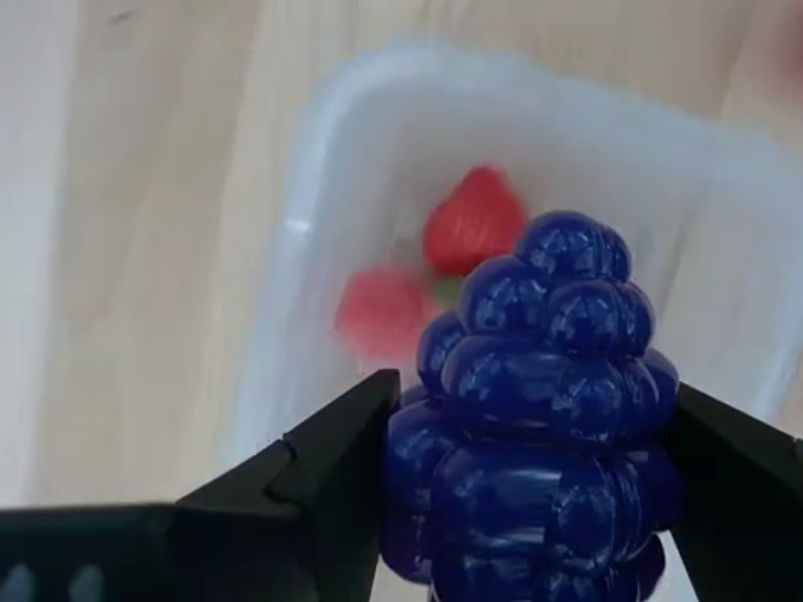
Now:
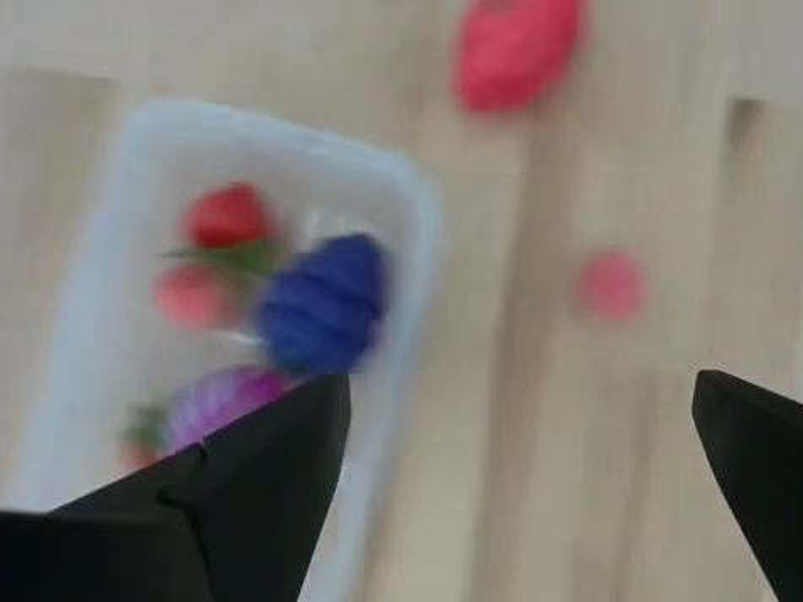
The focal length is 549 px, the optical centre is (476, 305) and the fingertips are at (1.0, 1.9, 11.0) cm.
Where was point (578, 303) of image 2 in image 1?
out of view
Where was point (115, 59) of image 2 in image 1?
out of view
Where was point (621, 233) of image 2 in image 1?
out of view
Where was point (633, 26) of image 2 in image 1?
out of view
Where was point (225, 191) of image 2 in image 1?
[476, 180]
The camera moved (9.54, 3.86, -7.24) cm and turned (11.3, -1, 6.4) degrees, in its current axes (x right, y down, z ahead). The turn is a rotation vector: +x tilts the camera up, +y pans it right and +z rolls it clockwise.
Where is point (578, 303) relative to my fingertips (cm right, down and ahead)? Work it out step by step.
In image 1: out of view, so can't triangulate
Depth by eye ≈ 25.0 cm
Right of the camera = (x - centre x) * depth / focal length = (578 - 476) * 25.0 / 549 = 4.6 cm
Down from the camera = (y - centre y) * depth / focal length = (303 - 305) * 25.0 / 549 = -0.1 cm
Offset = (right, down, depth) - fingertips = (4.6, -0.1, 25.0) - (1.0, 1.9, 11.0) = (3.6, -2.0, 14.0) cm
Between the fingers? no
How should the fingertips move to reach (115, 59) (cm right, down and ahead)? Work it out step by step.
In image 1: out of view, so can't triangulate
Depth by eye ≈ 24.4 cm
Right of the camera ≈ -16.3 cm
Down from the camera ≈ -11.1 cm
Offset = (right, down, depth) - fingertips = (-16.3, -11.1, 24.4) - (1.0, 1.9, 11.0) = (-17.3, -13.0, 13.4) cm
Between the fingers? no
